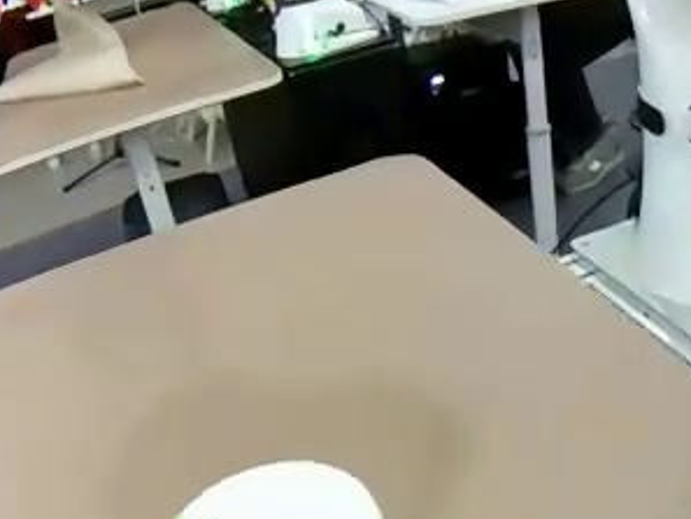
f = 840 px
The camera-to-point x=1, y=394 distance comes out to 22.8 inches.
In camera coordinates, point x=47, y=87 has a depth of 73.4 inches.
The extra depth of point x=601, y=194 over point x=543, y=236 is 13.7 inches.
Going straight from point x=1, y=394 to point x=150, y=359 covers 4.7 inches.
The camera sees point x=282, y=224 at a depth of 28.3 inches.
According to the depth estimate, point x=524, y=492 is 15.7 inches from the camera.
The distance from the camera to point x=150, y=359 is 22.7 inches.
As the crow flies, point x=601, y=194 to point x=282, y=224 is 75.6 inches.
